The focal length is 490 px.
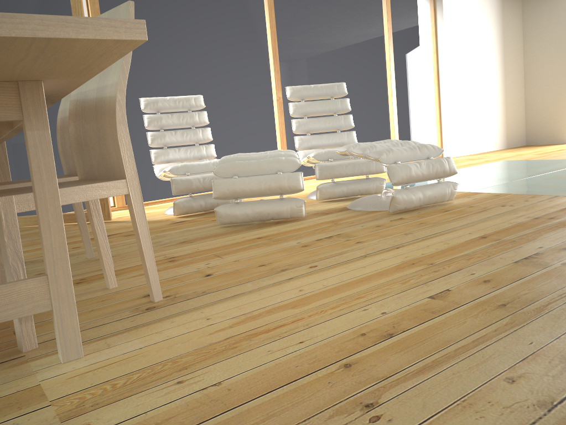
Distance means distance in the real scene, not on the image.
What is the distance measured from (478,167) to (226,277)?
423cm

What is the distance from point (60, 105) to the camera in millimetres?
2399

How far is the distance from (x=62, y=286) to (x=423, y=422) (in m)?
0.92

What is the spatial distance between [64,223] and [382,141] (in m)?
2.49

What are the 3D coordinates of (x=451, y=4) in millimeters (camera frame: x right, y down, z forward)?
(2376, -2938, 6842)

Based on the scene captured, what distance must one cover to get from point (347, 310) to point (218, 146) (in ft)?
12.4

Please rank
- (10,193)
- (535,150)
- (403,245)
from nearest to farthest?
(10,193), (403,245), (535,150)

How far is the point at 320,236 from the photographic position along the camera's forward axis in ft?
8.36

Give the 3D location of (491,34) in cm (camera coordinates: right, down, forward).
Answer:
(321, -274, 747)

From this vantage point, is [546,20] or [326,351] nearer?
[326,351]

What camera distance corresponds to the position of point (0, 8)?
3.62m

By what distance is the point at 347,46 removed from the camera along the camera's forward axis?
5953 mm

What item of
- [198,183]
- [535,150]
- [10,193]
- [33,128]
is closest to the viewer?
[33,128]

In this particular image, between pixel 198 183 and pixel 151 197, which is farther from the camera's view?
pixel 151 197

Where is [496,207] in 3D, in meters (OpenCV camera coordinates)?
(1.26, -0.03, 2.89)

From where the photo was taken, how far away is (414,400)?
96cm

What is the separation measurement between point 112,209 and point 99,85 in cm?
293

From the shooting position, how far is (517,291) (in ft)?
4.90

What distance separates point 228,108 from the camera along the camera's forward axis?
5054 millimetres

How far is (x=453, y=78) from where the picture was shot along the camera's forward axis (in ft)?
22.9

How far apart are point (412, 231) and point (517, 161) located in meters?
3.80

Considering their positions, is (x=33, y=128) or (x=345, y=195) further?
(x=345, y=195)

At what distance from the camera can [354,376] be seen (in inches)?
42.4
